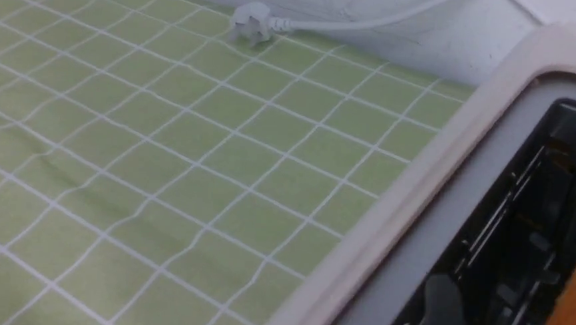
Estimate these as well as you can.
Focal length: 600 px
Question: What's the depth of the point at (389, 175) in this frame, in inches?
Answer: 16.7 in

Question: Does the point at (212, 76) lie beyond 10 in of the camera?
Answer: yes

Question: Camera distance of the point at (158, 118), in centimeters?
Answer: 50.3 cm

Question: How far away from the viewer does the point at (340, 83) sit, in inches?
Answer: 20.2 in

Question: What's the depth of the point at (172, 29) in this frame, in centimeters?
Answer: 60.5 cm

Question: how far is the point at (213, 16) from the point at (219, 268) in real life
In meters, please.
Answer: 0.318 m

